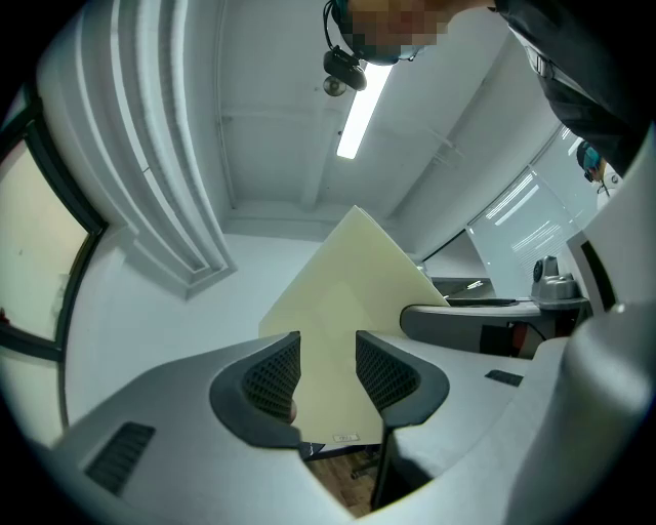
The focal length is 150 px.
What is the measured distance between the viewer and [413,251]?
2.633m

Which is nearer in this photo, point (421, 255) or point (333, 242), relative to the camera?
point (333, 242)

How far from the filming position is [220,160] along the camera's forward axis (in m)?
1.524

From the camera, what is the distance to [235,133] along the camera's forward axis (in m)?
1.367

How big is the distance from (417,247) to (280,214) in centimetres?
241.8

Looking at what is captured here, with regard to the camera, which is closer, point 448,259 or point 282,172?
point 282,172

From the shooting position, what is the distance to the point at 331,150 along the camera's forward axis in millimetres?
1863

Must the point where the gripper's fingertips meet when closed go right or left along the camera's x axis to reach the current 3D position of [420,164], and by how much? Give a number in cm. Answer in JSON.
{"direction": "right", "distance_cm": 146.1}

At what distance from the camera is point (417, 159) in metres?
1.974

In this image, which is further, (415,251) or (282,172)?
(415,251)

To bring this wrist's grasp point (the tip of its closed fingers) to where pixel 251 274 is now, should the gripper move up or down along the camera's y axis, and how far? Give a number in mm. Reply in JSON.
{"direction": "down", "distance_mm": 82}

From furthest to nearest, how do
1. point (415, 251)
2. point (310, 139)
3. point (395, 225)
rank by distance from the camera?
point (395, 225), point (415, 251), point (310, 139)

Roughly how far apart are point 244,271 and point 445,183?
310.0cm

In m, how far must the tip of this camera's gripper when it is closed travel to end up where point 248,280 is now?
1.753

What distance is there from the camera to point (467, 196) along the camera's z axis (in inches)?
63.98

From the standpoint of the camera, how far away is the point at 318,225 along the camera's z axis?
2.426m

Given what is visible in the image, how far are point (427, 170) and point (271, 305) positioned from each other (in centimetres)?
310.5

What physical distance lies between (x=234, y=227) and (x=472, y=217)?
10.829 ft

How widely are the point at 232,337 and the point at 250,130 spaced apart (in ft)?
7.586

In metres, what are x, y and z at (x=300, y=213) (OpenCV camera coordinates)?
(-0.467, -0.786, 2.413)

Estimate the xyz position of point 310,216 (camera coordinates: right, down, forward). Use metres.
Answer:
(-0.320, -0.739, 2.441)

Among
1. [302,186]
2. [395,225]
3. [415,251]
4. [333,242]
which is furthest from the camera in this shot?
[395,225]

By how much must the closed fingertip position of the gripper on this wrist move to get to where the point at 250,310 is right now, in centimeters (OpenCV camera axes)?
(-82.7, 44.3, 135.4)

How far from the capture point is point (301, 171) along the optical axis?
2.029m

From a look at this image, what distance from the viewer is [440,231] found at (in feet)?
6.968

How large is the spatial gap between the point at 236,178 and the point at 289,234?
116.8 cm

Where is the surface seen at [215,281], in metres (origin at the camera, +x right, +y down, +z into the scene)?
(-1.261, 0.212, 1.482)
